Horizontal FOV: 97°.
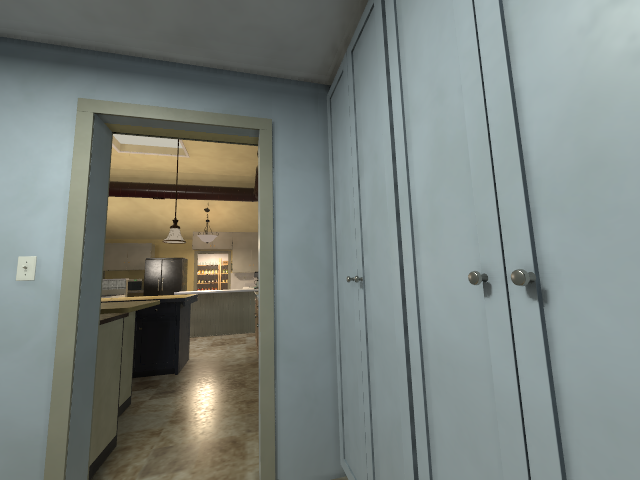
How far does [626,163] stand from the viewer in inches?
15.43

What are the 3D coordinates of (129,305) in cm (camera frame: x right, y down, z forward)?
(-162.1, 55.7, 240.0)

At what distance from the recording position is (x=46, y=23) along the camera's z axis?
4.576 feet

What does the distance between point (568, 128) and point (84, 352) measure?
201.6cm

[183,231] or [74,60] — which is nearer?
[74,60]

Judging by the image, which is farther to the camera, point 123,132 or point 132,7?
point 123,132

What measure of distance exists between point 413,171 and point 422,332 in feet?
1.63

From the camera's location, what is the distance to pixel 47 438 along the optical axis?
1.27 meters

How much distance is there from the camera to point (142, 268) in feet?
26.12

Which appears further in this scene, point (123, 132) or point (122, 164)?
point (122, 164)

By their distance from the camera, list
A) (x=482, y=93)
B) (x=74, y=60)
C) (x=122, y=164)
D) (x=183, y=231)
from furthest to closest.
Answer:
(x=183, y=231) → (x=122, y=164) → (x=74, y=60) → (x=482, y=93)

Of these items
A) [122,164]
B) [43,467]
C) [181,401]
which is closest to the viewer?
[43,467]

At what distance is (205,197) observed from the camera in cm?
687.4

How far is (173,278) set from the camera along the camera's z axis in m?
7.47

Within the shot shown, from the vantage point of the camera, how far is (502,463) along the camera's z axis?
568 millimetres

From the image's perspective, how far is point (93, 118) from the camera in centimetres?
150.6

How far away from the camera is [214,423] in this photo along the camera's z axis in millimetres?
2225

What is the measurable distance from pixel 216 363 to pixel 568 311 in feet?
13.62

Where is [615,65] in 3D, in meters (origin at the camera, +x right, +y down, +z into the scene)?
(0.423, -0.250, 0.404)

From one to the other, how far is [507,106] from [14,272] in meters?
2.03

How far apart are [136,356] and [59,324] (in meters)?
2.39

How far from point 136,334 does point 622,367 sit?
4.06 m

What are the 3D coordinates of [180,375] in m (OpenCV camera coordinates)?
(-1.681, 1.633, 3.398)
